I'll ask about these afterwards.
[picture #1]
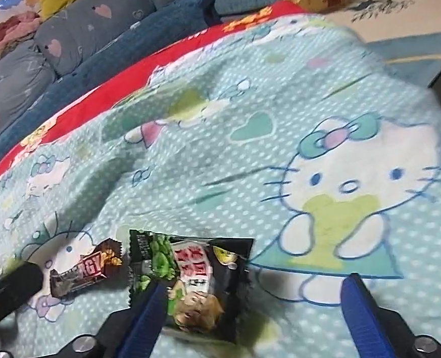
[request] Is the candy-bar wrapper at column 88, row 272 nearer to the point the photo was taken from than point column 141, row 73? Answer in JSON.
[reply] {"value": true}
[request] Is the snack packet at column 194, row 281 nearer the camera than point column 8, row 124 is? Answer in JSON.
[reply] {"value": true}
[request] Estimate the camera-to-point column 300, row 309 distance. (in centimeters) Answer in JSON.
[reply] {"value_cm": 12.3}
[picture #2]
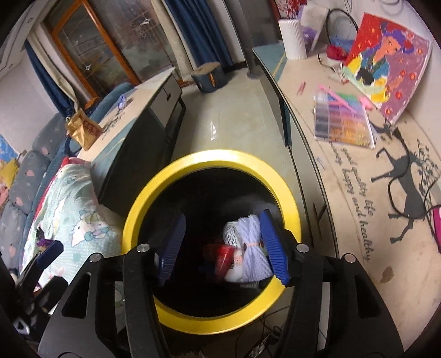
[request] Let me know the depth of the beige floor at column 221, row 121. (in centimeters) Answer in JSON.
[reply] {"value_cm": 121.0}
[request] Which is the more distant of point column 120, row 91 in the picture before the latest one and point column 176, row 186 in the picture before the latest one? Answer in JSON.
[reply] {"value": "point column 120, row 91 in the picture before the latest one"}
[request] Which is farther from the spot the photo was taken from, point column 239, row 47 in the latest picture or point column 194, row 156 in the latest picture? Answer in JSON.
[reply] {"value": "point column 239, row 47 in the latest picture"}
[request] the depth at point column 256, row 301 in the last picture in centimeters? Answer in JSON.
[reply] {"value_cm": 13.5}
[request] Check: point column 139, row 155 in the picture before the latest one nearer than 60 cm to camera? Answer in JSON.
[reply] {"value": true}
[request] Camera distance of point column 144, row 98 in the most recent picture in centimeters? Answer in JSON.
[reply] {"value_cm": 95.6}
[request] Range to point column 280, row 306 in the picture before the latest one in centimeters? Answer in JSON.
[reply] {"value_cm": 12.7}
